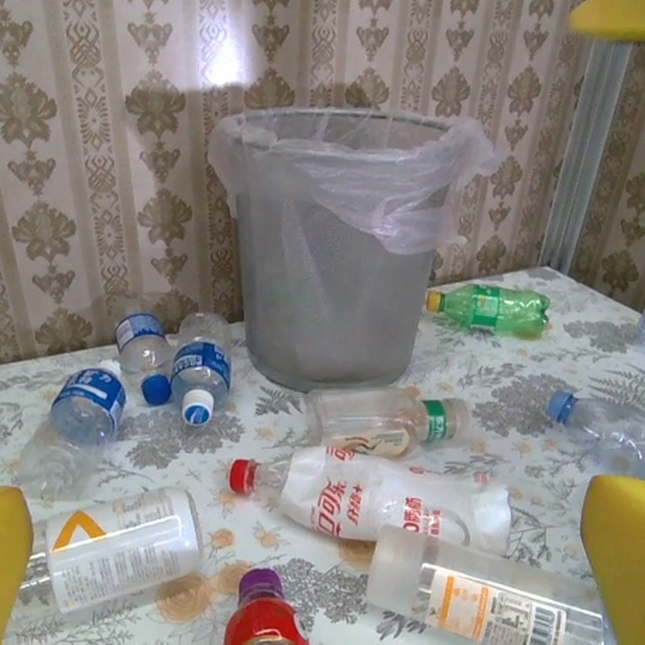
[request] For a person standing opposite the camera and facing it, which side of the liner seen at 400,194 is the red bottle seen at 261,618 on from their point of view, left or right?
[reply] right
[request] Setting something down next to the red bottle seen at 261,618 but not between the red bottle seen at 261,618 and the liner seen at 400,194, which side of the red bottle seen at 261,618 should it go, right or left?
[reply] left
